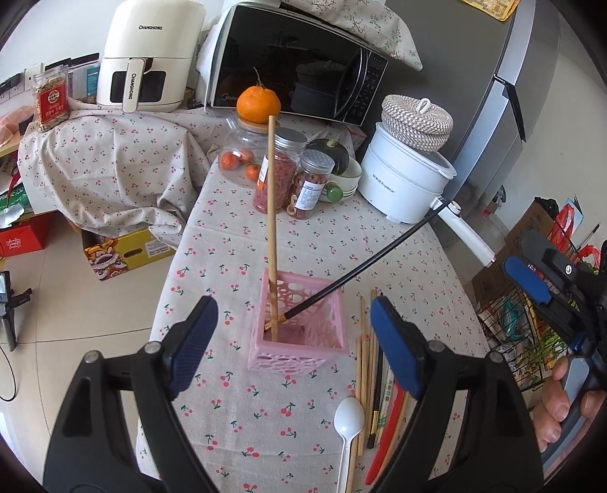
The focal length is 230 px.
Say the depth of the spot at pixel (170, 165). Report lengths in m. No need to be exact.
0.47
If I'm looking through this camera, how far away is the spot at pixel (190, 422)? Report lengths in m. No need to be exact.
0.16
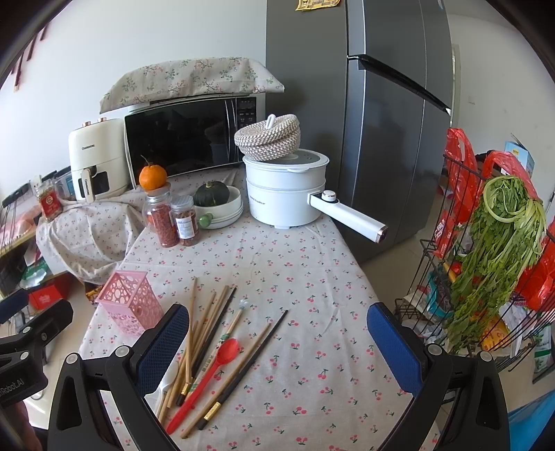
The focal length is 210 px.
Say the depth of the spot at pixel (305, 245). Report lengths in m. No need to be exact.
0.53
If I'm looking through this camera, how far away is the spot at pixel (188, 235)? Report lengths in m. No need to be exact.
0.50
